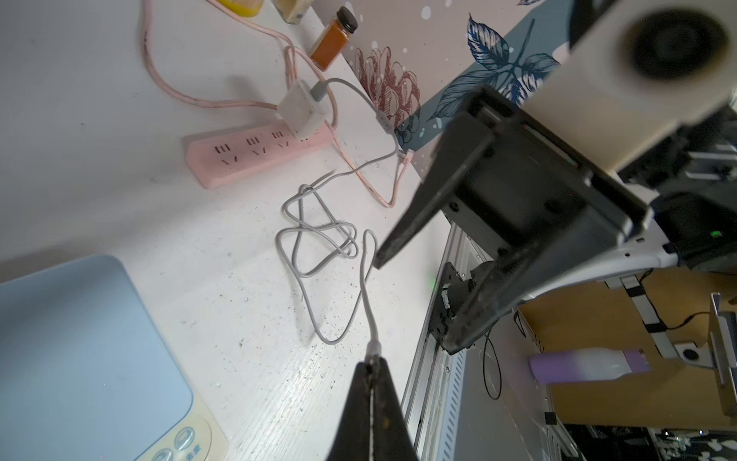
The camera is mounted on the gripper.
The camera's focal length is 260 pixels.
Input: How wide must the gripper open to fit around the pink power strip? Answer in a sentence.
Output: I'd put it at 5.1 centimeters.
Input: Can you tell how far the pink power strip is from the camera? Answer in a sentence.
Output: The camera is 28.8 centimeters from the pink power strip.
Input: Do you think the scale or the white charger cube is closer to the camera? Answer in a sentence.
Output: The scale is in front.
